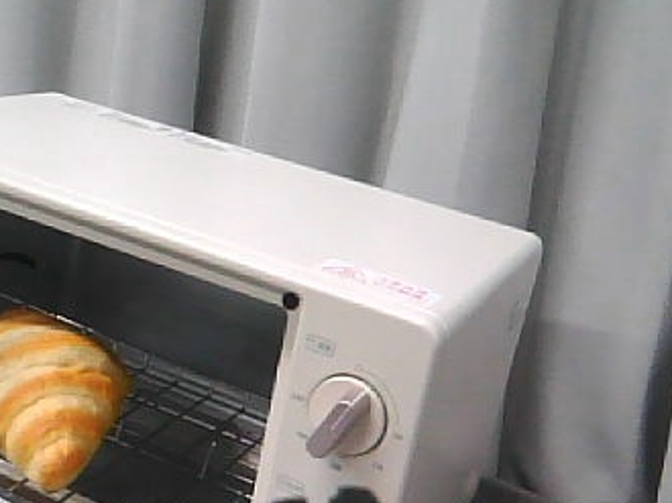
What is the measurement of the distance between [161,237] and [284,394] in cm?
9.2

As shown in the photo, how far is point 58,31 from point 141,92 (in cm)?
12.9

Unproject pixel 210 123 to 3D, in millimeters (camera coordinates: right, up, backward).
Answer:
(-104, 106, -829)

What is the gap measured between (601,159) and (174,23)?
1.119ft

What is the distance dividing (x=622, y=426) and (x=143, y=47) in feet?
1.50

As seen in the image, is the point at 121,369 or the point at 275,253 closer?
the point at 275,253

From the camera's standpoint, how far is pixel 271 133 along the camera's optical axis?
2.518 feet

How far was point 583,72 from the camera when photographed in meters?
0.70

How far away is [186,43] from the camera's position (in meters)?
0.80

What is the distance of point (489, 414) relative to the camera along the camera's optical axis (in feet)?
1.90

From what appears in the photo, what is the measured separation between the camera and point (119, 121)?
0.66 m

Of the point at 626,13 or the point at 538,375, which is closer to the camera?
the point at 626,13

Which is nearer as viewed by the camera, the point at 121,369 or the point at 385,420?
the point at 385,420

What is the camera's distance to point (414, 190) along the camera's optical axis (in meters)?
0.73

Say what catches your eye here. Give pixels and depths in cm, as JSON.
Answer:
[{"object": "oven", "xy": [426, 320], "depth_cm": 41.5}]

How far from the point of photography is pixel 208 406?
0.66 meters

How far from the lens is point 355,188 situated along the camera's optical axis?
1.994 ft

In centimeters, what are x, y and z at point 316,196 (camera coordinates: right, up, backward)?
(-1.1, 3.2, -57.6)
